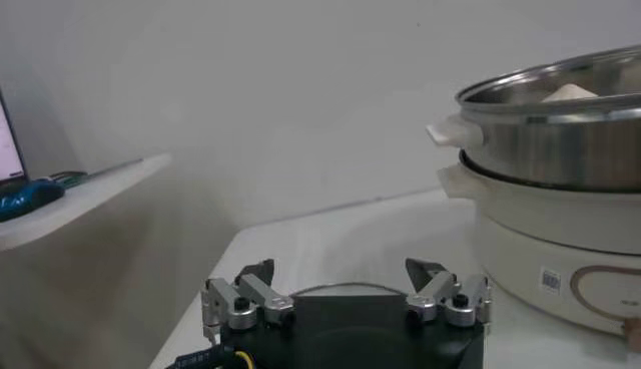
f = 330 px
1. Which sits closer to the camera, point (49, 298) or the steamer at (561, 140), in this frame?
The steamer at (561, 140)
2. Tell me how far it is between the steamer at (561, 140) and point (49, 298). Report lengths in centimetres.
110.3 cm
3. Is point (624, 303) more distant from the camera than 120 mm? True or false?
True
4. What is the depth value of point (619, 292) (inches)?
10.3 in
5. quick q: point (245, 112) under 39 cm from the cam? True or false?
False
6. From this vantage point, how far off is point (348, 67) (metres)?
0.624 m
